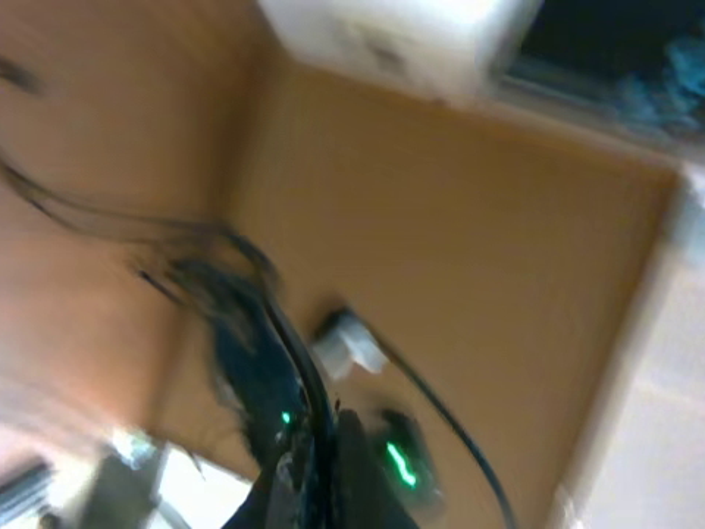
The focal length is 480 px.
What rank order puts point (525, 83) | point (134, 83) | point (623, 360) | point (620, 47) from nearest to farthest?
point (134, 83) → point (620, 47) → point (525, 83) → point (623, 360)

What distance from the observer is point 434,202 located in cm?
92.2

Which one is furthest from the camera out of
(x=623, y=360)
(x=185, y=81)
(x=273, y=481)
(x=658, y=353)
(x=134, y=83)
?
(x=658, y=353)

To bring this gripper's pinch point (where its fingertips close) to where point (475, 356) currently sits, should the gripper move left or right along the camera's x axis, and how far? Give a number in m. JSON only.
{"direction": "right", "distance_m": 0.234}

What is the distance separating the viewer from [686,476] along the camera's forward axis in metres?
0.966

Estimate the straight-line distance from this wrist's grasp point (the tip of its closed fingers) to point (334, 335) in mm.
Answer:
305

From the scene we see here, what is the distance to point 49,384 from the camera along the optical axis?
0.585 m

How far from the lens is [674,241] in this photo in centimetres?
93.3

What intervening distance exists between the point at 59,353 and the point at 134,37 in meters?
0.391

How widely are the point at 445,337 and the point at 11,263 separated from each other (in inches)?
27.60

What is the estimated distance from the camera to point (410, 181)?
92.8 cm

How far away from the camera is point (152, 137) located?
617mm

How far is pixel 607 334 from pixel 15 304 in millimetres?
914

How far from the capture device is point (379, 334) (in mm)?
925

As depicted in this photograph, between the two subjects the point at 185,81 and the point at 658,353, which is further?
the point at 658,353

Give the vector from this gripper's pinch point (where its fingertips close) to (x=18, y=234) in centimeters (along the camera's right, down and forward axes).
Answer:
(-32.4, -6.3, 35.8)

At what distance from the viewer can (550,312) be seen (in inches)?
35.24

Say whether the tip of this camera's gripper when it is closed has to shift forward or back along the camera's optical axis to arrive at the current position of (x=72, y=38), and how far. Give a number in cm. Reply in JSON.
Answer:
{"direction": "forward", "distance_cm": 34.1}

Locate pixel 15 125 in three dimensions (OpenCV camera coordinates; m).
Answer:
(-0.299, -0.123, 0.408)

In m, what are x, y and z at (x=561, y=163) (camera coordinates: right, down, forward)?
(0.388, -0.187, 0.899)

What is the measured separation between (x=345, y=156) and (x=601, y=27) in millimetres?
465

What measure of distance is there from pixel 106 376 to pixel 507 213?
746 millimetres

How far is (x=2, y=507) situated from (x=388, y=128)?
2.732 feet

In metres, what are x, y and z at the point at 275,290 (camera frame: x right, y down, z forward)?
(-0.155, 0.051, 0.950)

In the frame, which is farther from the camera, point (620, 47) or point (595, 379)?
point (595, 379)

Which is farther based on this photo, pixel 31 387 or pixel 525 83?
pixel 525 83

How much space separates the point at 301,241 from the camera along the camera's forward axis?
0.946 meters
